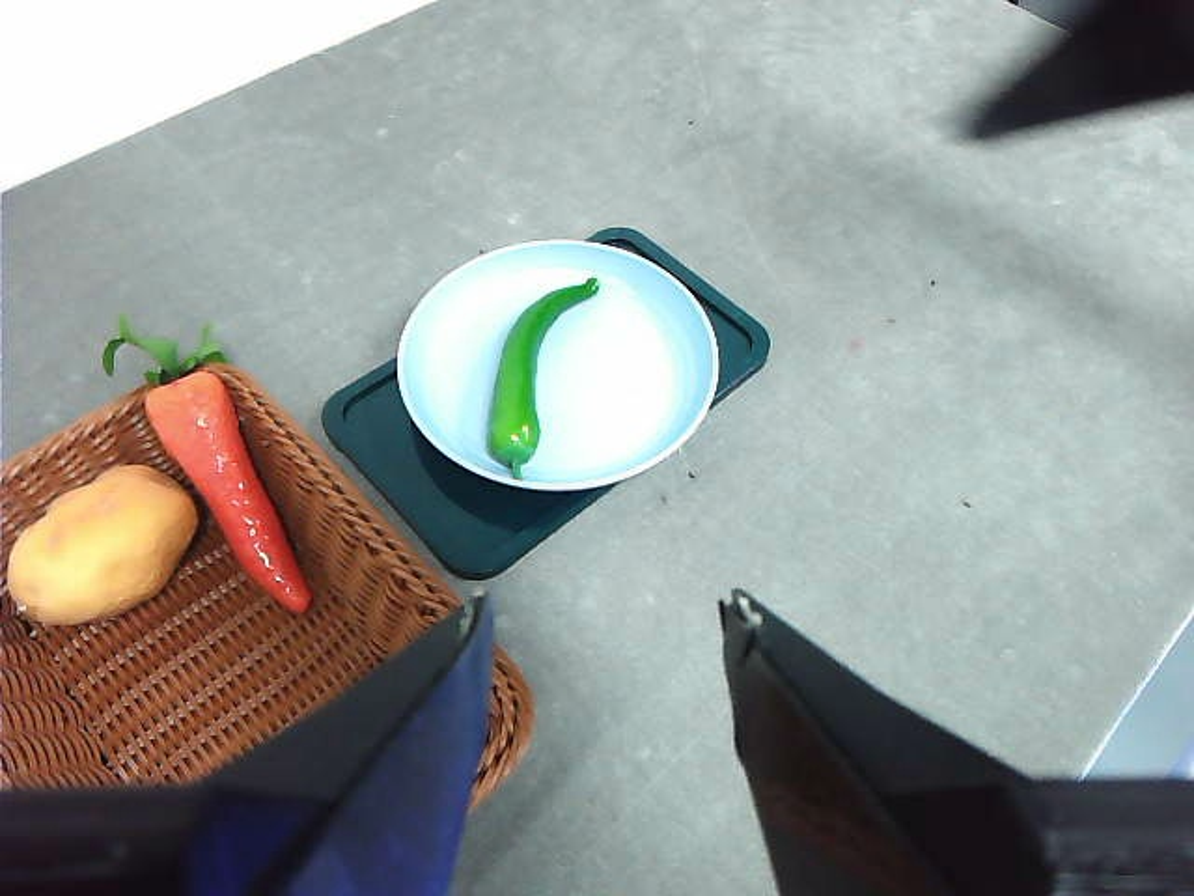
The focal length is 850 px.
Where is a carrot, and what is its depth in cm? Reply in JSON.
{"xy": [193, 411], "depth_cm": 44.4}
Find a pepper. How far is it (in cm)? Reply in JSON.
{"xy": [512, 411], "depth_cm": 50.6}
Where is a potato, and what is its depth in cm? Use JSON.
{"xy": [105, 546], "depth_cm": 41.0}
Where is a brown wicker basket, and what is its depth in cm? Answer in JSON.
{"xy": [159, 691], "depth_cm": 42.6}
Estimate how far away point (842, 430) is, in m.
0.54
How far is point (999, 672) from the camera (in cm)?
45.6
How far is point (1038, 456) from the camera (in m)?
0.54
